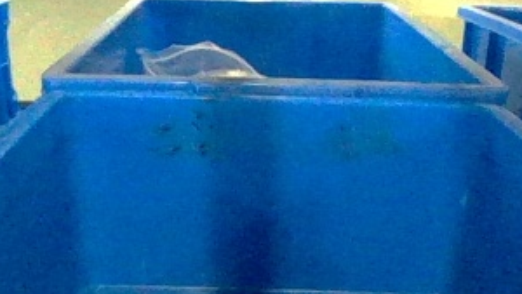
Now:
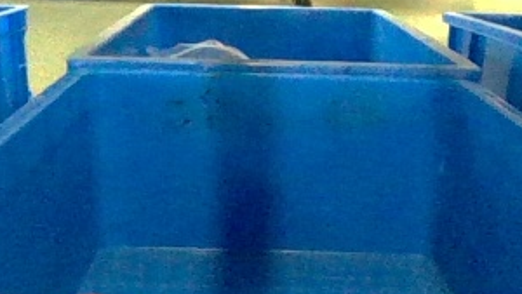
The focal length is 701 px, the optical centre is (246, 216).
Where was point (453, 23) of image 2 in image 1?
[468, 18]
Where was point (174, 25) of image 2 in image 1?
[167, 22]
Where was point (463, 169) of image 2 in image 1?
[490, 209]
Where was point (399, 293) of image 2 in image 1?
out of view
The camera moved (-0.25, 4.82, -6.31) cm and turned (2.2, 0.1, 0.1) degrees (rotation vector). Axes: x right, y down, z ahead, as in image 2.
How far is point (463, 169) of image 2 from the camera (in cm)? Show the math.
Same point in image 1: (490, 209)
Lens distortion: small
With the camera's turn undone = (490, 209) rotated by (-2.2, -0.1, -0.1) degrees = (489, 235)
Shift in y = 235 - 169 = 66 px
Pixels from centre = 235 - 216 = 19 px
Depth = (focal length * move down - pixels from centre * move ahead) / shift = (701 * 4.82 - 19 * (-6.31)) / 66 = (3378.82 - (-119.89)) / 66 = 3498.71 / 66 = 53.0 cm
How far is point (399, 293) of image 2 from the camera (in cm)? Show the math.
Same point in image 1: out of view, so can't triangulate
Estimated depth: about 55.4 cm
